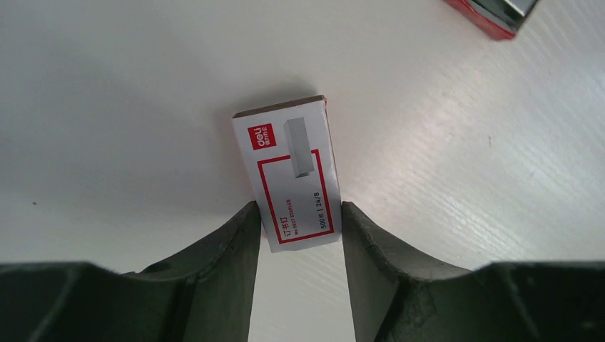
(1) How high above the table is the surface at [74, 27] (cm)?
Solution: 0.0 cm
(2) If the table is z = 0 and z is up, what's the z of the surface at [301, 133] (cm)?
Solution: 1.7 cm
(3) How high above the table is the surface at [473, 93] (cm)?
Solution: 0.0 cm
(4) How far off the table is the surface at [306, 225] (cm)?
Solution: 1.7 cm
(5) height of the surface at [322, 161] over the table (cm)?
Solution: 1.8 cm
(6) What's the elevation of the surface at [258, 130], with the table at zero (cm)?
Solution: 1.5 cm
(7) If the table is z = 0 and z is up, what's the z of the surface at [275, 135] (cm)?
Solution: 1.6 cm
